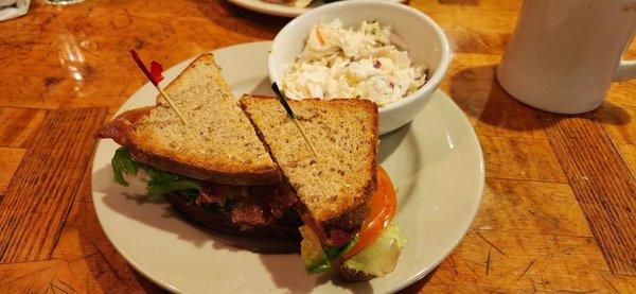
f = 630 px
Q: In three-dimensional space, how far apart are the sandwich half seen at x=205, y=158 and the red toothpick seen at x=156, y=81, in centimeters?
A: Roughly 6.1 centimeters in a straight line.
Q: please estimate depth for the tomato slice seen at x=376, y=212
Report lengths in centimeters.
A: The camera is 38.9 centimeters from the tomato slice seen at x=376, y=212.
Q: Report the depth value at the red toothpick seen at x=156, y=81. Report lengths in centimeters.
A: That's 41.0 centimeters.
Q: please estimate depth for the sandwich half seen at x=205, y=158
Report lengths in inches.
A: I'd estimate 15.8 inches.
